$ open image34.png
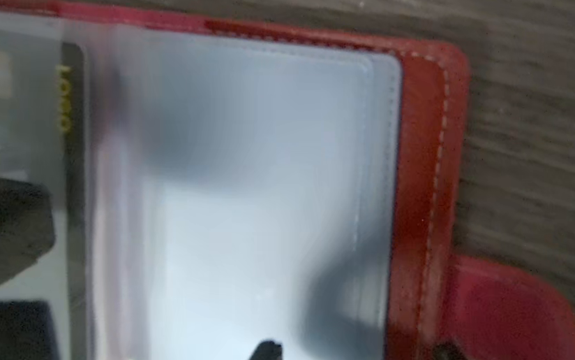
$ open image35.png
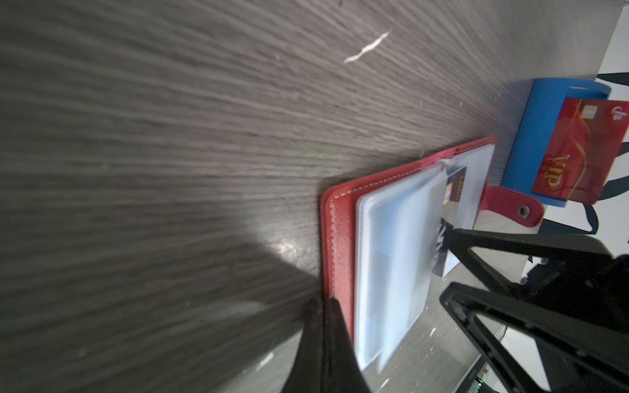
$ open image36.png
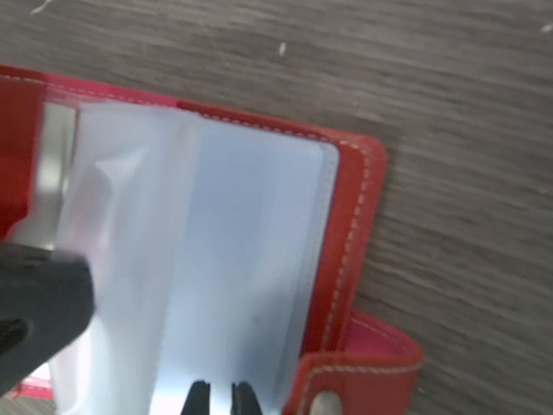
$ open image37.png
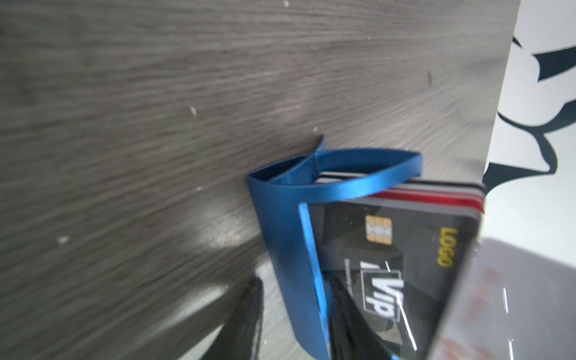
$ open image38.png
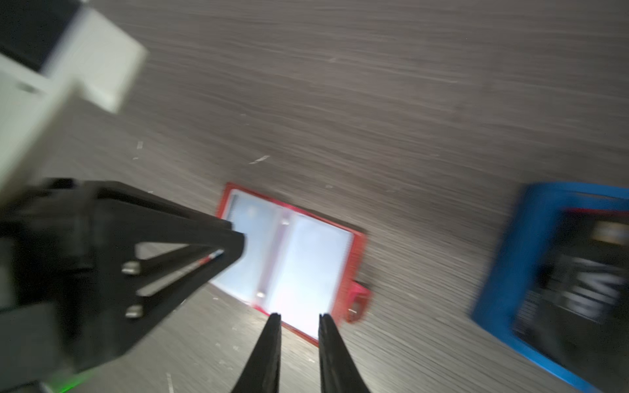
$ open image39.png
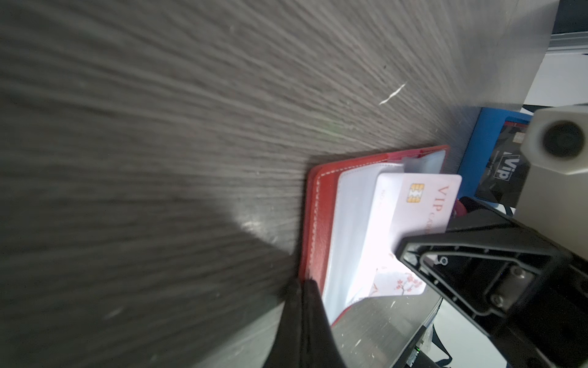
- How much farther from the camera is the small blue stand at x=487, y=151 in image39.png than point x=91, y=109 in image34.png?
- 117 millimeters.
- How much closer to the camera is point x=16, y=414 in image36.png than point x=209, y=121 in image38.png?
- 121 millimeters.
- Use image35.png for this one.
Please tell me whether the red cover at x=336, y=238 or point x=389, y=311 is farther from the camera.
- Point x=389, y=311.
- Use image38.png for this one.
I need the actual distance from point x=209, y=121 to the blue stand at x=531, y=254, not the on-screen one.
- 323 millimeters.
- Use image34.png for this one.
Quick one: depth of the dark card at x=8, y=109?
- 131 millimeters.
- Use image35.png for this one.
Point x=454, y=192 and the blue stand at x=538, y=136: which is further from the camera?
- The blue stand at x=538, y=136.
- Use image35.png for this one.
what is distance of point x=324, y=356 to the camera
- 67 millimeters.
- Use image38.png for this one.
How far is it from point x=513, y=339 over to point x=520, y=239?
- 64 millimeters.
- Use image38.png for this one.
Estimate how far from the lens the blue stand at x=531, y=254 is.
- 152 millimeters.
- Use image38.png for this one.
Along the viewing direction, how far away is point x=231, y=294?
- 226 millimeters.
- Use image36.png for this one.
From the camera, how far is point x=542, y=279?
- 89 millimeters.
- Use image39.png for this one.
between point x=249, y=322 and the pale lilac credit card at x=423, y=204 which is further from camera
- The pale lilac credit card at x=423, y=204.
